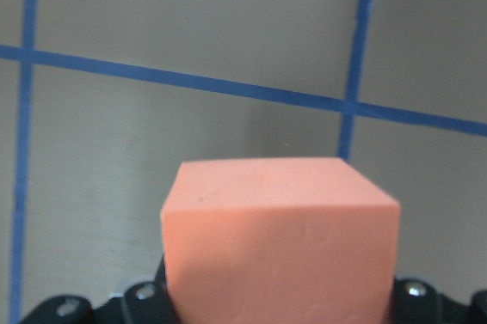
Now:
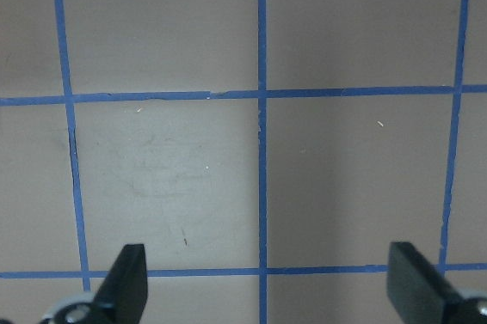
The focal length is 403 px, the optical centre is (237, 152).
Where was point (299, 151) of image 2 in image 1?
out of view
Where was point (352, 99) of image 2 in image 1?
out of view
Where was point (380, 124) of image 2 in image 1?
out of view
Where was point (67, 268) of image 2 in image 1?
out of view
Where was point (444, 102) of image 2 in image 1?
out of view
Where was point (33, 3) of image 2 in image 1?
out of view
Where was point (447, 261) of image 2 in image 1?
out of view
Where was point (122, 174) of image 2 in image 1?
out of view
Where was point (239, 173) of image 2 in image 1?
out of view
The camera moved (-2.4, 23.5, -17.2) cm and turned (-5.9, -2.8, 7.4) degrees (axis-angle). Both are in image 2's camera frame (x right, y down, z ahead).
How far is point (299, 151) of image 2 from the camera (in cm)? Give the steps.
Match in image 1: out of view, so can't triangulate
Estimated depth: about 51.3 cm
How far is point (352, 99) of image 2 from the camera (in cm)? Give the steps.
Match in image 1: out of view, so can't triangulate
Estimated depth: about 49.9 cm
